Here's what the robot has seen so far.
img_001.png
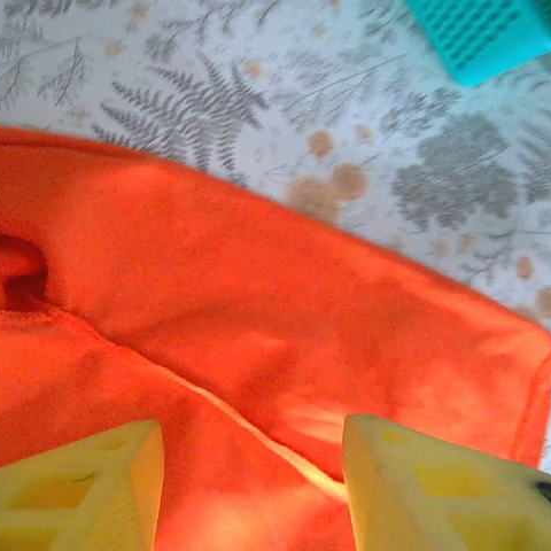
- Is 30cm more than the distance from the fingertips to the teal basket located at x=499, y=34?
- no
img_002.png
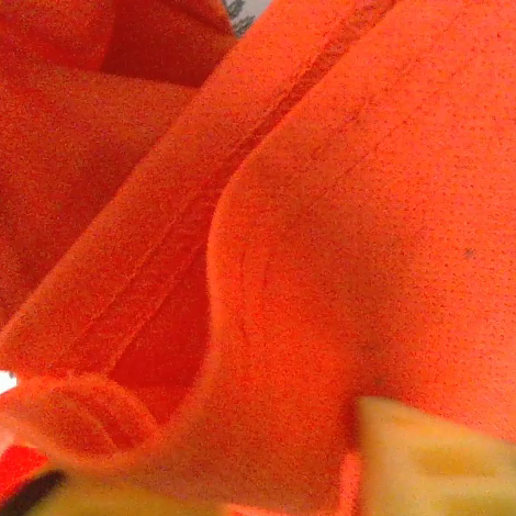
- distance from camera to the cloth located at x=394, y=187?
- 8.3cm
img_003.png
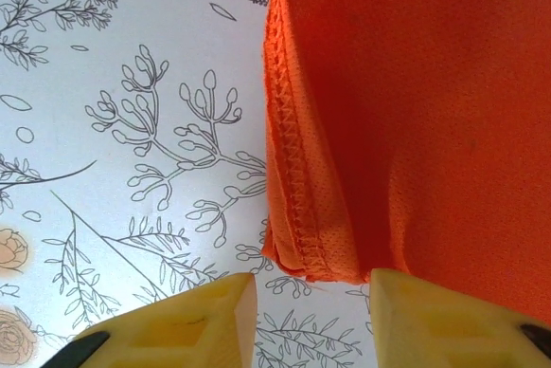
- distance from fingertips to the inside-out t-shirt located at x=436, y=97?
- 6.6cm
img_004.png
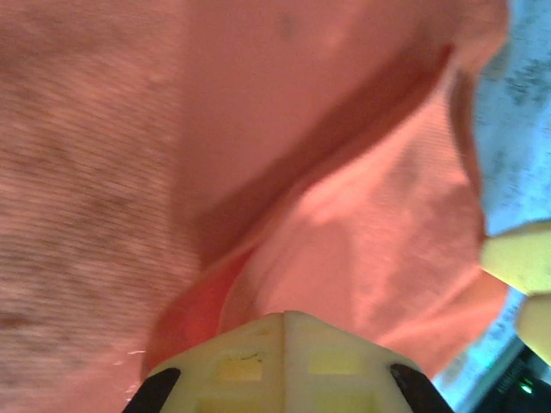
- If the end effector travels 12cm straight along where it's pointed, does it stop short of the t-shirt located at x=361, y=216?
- no
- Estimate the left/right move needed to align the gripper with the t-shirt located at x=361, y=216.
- right 3.2cm
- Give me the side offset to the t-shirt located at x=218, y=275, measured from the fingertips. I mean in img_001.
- left 2.0cm
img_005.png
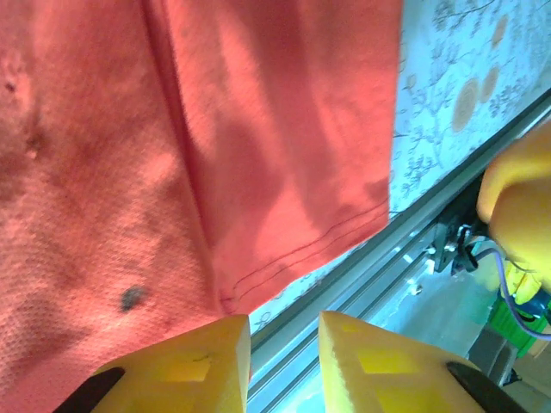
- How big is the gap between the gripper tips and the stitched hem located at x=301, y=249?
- 5.8cm
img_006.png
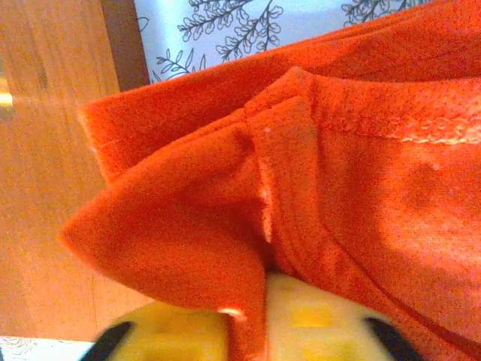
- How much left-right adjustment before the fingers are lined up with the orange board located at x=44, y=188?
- left 7.8cm
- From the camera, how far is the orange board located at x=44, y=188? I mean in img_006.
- 11.2cm
